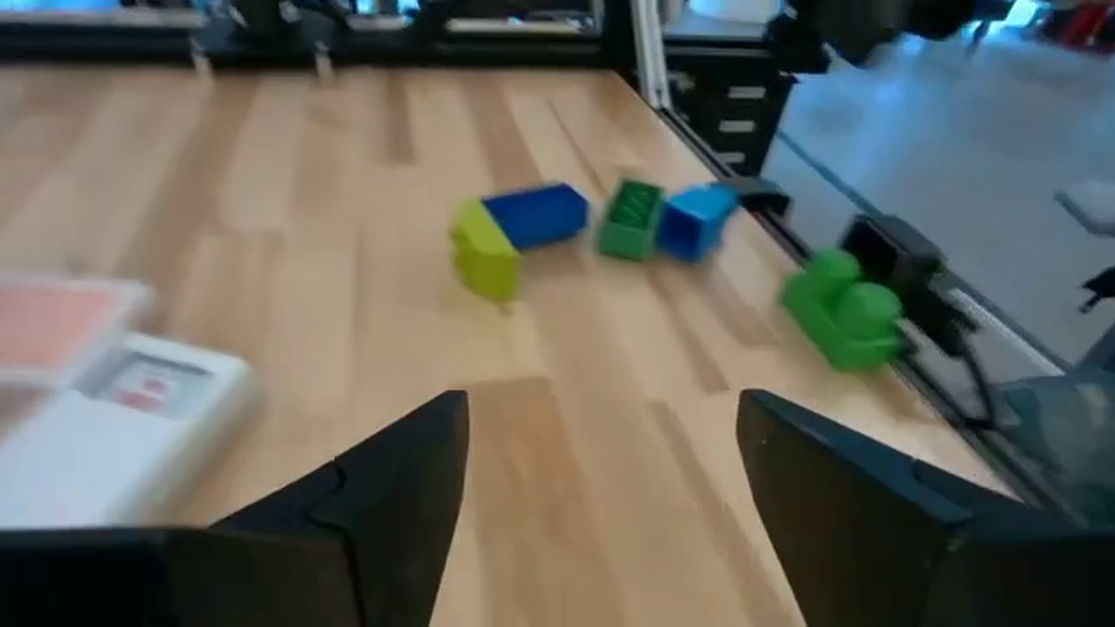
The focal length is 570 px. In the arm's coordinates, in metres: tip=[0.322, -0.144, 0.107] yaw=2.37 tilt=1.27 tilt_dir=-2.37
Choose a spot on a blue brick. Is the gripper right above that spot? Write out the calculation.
Blue brick: pixel (540, 215)
Where the gripper would land: below the image
Gap right in the image ≈ -0.016 m
Gap up in the image ≈ 0.236 m
Image right, in the arm's axes = (cos(yaw), sin(yaw)) = (cos(2.37), sin(2.37)) = (-0.717, 0.697)
Image up, in the arm's axes = (-sin(yaw), cos(yaw)) = (-0.697, -0.717)
Move = gap right · image right + gap up · image up = -0.016 · (-0.717, 0.697) + 0.236 · (-0.697, -0.717) = (-0.153, -0.180) m
Target = tip + move = (0.322, -0.144) + (-0.153, -0.180) = (0.169, -0.324) m
Distance to move = √((-0.153)² + (-0.180)²) = 0.236 m
Lined up (within 0.02 m)? 0.236 ≥ 0.02, so no
